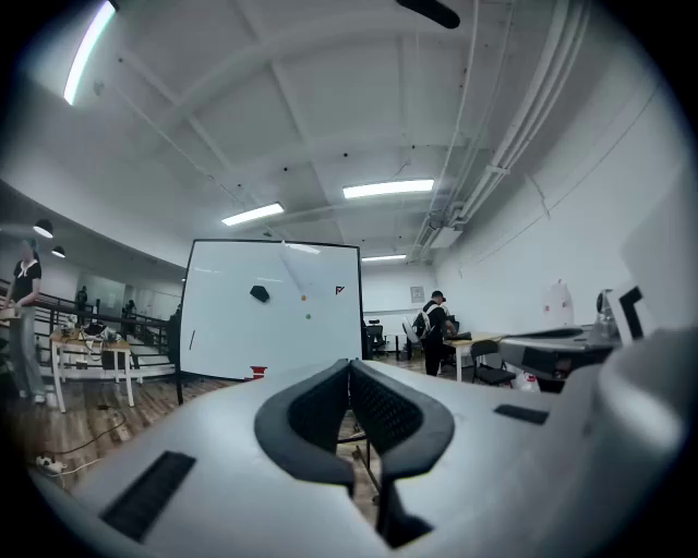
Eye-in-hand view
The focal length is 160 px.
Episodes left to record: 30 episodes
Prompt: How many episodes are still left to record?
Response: There are 30 episodes left to record.

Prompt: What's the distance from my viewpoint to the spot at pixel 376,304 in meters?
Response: around 5.69 m

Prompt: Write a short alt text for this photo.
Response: A fisheye view from a gripper shows a large workshop-like room with a whiteboard, tables and a few people.

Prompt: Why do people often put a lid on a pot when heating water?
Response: A lid keeps the heat in, so the water boils faster.

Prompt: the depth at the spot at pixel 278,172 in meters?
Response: around 2.70 m

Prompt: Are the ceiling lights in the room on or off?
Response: The ceiling lights are on.

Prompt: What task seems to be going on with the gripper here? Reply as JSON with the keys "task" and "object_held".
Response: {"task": "unclear, the gripper is facing a whiteboard across the room", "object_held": null}

